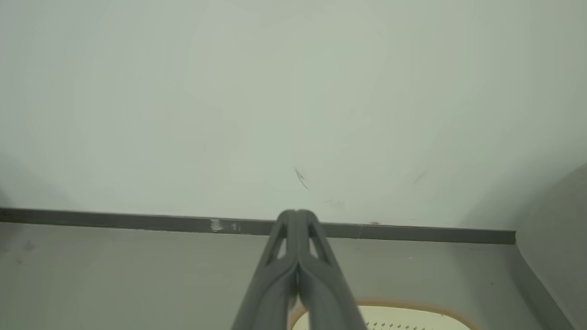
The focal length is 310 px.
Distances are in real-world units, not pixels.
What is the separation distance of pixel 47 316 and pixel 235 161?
1.468ft

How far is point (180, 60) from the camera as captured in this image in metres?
0.52

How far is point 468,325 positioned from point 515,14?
47.5 centimetres

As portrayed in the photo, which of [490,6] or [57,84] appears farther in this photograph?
[57,84]

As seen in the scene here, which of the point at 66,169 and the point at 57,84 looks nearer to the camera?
the point at 57,84

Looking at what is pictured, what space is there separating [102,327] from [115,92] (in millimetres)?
421

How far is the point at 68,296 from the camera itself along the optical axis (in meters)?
0.58

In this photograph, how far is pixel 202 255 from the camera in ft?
2.20

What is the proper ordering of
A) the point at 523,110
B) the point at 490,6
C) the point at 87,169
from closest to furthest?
the point at 490,6 < the point at 523,110 < the point at 87,169

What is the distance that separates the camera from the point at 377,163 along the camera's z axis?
61.9cm

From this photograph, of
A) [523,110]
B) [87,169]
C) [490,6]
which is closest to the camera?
[490,6]

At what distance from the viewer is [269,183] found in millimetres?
654

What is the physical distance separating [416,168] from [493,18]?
0.29m

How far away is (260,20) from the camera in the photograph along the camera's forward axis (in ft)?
1.59

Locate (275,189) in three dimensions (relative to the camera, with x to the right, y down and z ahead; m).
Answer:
(-0.038, 0.055, 0.665)

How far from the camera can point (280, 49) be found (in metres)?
0.51

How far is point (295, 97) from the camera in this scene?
0.55m

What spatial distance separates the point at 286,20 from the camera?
0.48m

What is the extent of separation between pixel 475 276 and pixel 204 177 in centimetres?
62.9

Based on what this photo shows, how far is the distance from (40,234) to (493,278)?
1.03 meters

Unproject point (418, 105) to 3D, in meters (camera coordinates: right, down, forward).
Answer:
(0.226, -0.107, 0.550)

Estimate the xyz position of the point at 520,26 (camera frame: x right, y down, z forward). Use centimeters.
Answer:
(36.0, -22.1, 46.9)
